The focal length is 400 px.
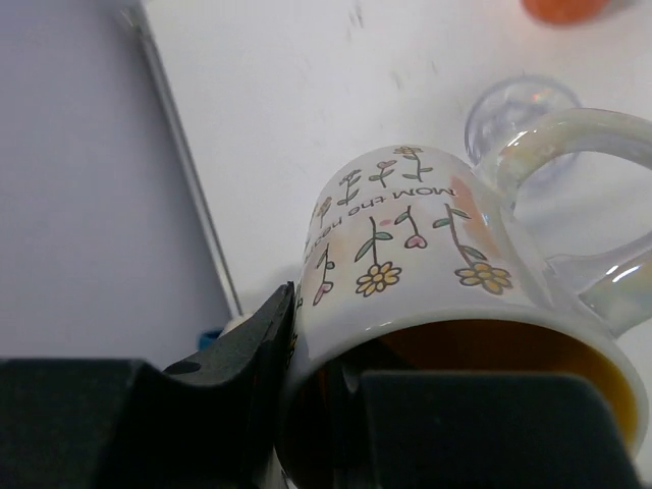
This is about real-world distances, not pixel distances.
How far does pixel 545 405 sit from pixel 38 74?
478 mm

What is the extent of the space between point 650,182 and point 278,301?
1.248 feet

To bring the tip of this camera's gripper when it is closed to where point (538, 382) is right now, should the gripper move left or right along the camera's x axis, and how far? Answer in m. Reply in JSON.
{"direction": "right", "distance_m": 0.024}

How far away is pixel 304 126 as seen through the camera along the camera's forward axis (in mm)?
447

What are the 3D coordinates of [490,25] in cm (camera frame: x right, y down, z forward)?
(16.2, -21.6, 38.6)

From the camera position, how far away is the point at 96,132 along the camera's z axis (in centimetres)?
41.3

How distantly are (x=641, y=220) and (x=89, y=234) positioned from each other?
1.626 feet

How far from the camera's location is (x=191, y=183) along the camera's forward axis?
50.0 centimetres

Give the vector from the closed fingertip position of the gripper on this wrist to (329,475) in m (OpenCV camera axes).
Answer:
(0.007, 0.044, -0.042)

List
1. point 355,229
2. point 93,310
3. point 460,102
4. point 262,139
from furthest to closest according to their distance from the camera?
1. point 262,139
2. point 460,102
3. point 93,310
4. point 355,229

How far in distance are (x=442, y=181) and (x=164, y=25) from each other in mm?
528

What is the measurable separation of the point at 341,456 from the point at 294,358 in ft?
0.114

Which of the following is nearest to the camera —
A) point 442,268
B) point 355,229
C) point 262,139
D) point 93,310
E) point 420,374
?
point 420,374

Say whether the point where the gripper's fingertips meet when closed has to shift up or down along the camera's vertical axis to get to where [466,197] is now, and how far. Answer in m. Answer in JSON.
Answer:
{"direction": "up", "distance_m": 0.031}

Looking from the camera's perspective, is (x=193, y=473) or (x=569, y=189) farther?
(x=569, y=189)

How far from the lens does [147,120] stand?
500 mm

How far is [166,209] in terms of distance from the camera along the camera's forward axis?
476 millimetres

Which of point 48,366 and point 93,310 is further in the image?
point 93,310

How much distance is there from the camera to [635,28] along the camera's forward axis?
1.146 ft

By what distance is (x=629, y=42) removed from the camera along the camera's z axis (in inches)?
13.80

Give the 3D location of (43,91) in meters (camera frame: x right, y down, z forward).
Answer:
(-0.264, -0.147, 0.370)

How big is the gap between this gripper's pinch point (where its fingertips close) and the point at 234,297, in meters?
0.346

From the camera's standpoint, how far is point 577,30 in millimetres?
363

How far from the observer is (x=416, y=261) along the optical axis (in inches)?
3.33

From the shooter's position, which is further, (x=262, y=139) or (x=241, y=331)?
(x=262, y=139)

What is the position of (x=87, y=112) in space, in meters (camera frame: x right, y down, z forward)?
(-0.247, -0.140, 0.411)

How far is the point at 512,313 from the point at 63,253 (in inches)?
14.26
